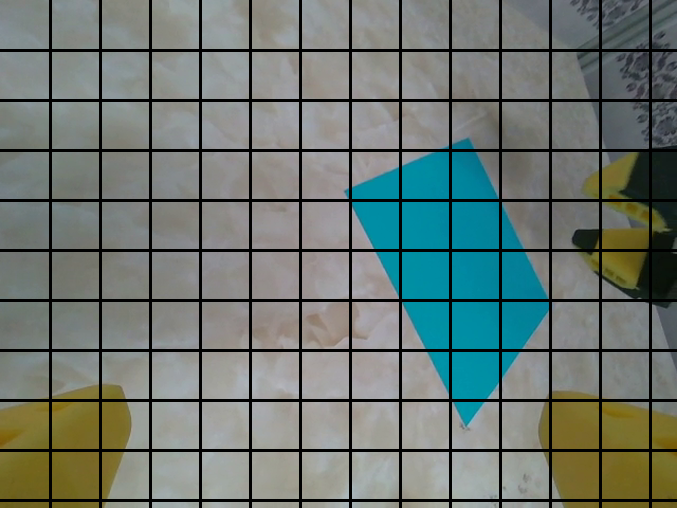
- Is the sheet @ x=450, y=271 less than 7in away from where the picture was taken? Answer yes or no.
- No.
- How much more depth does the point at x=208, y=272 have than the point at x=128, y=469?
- Around 1.7in.
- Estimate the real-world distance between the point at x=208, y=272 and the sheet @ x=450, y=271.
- Around 7.8in.
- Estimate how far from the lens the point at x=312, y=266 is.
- Around 10.0in.
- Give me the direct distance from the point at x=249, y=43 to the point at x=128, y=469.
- Around 9.9in.
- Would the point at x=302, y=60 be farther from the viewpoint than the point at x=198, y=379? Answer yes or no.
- Yes.
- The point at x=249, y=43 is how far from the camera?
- Around 10.7in.
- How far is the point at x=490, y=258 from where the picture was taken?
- Around 14.7in.
